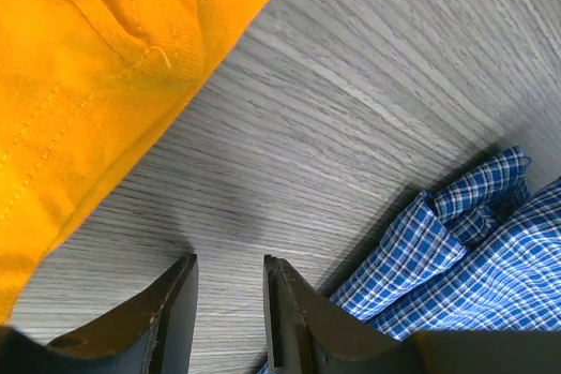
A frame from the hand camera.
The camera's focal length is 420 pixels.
**Question:** Would taping a card over the left half of the image leave the blue checked cloth at 479,255 mostly uncovered?
**Answer:** yes

**Question:** Does the blue checked cloth at 479,255 come after or before the image centre in a right-to-left scan?
**Answer:** before

